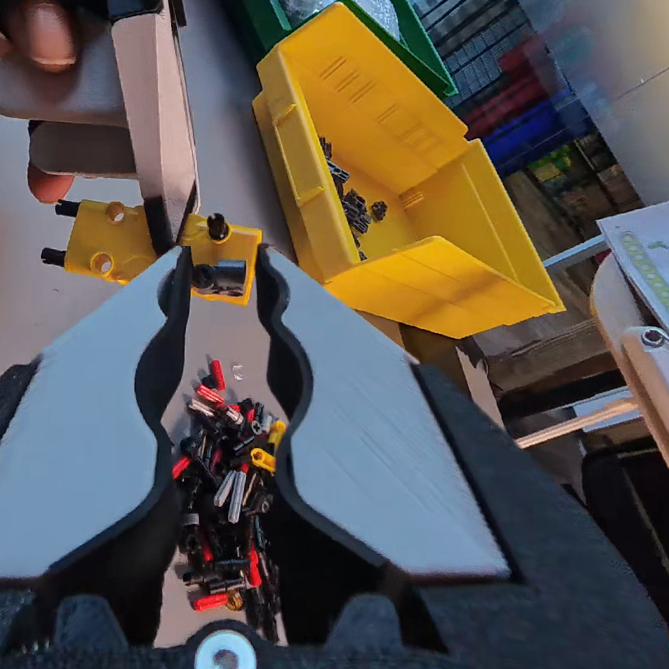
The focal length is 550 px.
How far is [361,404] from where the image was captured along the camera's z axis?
90mm

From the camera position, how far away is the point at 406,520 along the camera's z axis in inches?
2.89

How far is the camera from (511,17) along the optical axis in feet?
16.887

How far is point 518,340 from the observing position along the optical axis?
366.6 cm

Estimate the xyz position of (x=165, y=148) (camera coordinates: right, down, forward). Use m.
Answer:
(-0.049, -0.053, 0.145)

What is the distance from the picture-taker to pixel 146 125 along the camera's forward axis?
14.3 centimetres

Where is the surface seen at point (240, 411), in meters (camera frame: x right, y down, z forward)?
(-0.052, 0.039, 0.280)

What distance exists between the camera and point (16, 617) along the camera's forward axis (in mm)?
54

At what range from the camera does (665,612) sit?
6.134 feet

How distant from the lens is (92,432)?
0.076 m

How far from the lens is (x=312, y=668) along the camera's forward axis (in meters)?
0.053

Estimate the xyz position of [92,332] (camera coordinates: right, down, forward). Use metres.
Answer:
(-0.046, 0.000, 0.095)
